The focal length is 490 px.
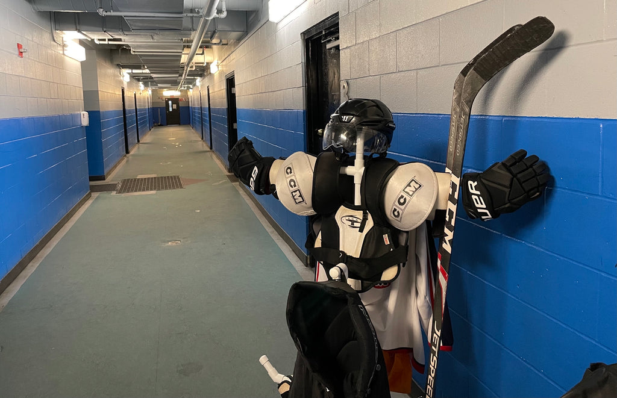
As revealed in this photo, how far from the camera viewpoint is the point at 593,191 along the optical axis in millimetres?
1284

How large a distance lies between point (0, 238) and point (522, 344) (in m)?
3.73

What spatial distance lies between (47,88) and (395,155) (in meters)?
4.60

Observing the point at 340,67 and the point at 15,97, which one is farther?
the point at 15,97

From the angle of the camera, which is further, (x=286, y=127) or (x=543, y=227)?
(x=286, y=127)

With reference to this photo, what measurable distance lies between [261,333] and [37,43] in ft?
13.6

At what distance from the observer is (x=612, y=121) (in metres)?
1.21

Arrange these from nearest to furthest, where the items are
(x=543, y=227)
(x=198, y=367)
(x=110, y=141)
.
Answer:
(x=543, y=227), (x=198, y=367), (x=110, y=141)

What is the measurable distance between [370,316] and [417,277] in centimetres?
23

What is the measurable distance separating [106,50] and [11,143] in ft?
23.9

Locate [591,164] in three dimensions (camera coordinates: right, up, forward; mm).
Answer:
(737, 91, 1286)

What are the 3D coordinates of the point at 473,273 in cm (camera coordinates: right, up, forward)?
(63, -28, 188)

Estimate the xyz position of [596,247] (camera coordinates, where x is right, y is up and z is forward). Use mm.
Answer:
(755, -126, 1292)

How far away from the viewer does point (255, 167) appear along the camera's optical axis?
2.04 metres

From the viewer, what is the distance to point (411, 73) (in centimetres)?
224

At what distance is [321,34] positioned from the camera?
12.0 feet

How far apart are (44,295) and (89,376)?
1.39 m

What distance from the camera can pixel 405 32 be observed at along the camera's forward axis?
2281 millimetres

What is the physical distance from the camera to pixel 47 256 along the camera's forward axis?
15.0 feet

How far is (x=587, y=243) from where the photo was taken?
1.32 metres

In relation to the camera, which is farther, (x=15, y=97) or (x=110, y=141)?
(x=110, y=141)

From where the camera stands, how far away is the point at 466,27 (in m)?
1.79

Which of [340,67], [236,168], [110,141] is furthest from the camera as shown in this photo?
[110,141]
